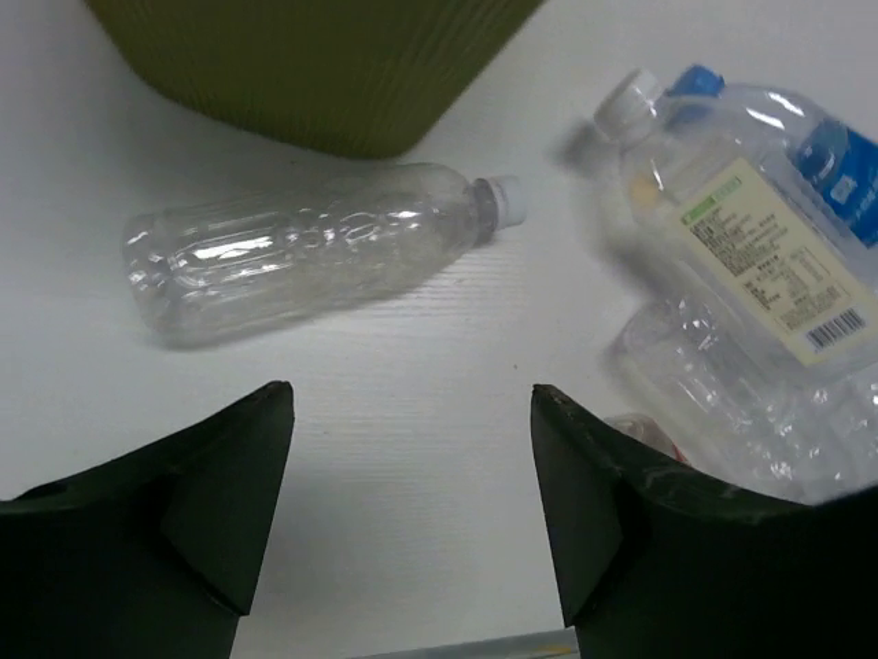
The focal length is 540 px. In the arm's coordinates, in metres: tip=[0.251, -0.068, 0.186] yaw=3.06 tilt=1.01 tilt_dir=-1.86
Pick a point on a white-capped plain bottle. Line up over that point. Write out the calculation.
White-capped plain bottle: at (217, 271)
Going straight down, the gripper lands at: (329, 389)
Offset right in the image ≈ -0.065 m
Offset up in the image ≈ 0.067 m
Image right, in the arm's axes = (cos(yaw), sin(yaw)) = (cos(3.06), sin(3.06)) = (-0.997, 0.082)
Image up, in the arm's axes = (-sin(yaw), cos(yaw)) = (-0.082, -0.997)
Move = offset right * image right + offset up * image up = -0.065 * (-0.997, 0.082) + 0.067 * (-0.082, -0.997) = (0.059, -0.072) m
Goal = tip + move = (0.251, -0.068) + (0.059, -0.072) = (0.310, -0.140) m
Length of the move = sqrt(0.059^2 + (-0.072)^2) = 0.093 m
Already lined up (within 0.02 m)? 0.093 >= 0.02, so no
